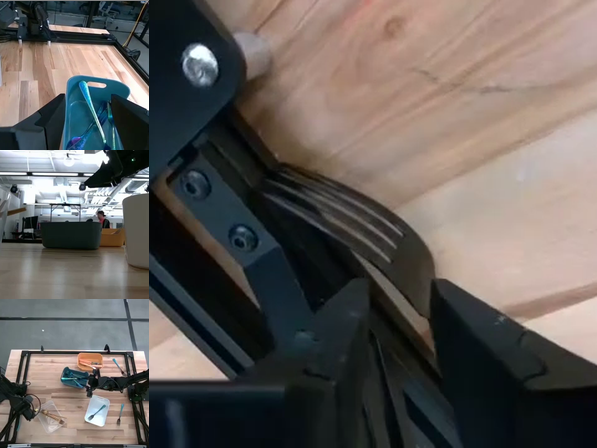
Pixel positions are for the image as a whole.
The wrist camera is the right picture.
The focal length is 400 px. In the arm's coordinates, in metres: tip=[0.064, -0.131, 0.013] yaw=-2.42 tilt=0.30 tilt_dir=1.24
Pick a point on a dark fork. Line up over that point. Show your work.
Dark fork: at (344, 230)
Going straight down, the gripper lands at: (414, 264)
Error right in the picture ≈ -0.021 m
Error up in the picture ≈ 0.011 m
Picture right, in the arm's axes = (cos(yaw), sin(yaw)) = (cos(-2.42), sin(-2.42)) = (-0.751, -0.661)
Picture up, in the arm's axes = (-sin(yaw), cos(yaw)) = (0.661, -0.751)
Move = error right * picture right + error up * picture up = -0.021 * (-0.751, -0.661) + 0.011 * (0.661, -0.751) = (0.023, 0.006) m
Goal = tip + move = (0.064, -0.131) + (0.023, 0.006) = (0.087, -0.125) m
Distance to move = sqrt(0.023^2 + 0.006^2) = 0.024 m
Lined up to begin with (within 0.02 m)? 0.024 >= 0.02, so no
